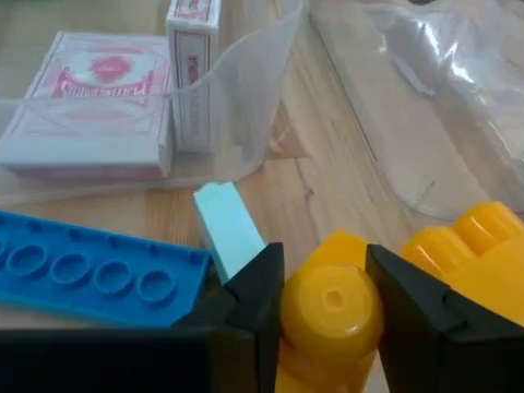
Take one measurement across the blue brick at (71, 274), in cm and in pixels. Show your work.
Real size: about 3.3 cm
Endpoints: (64, 314), (80, 228)
Apparent size = sqrt((80 - 64)^2 + (314 - 228)^2) = 87 px
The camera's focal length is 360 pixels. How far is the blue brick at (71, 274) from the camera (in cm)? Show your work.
Distance = focal length * real size / apparent size = 360 * 3.3 / 87 = 13.7 cm
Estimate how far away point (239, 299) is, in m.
0.069
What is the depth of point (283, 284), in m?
0.087
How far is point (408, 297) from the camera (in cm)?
7.2
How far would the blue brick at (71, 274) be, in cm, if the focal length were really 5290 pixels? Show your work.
Distance = focal length * real size / apparent size = 5290 * 3.3 / 87 = 200.7 cm
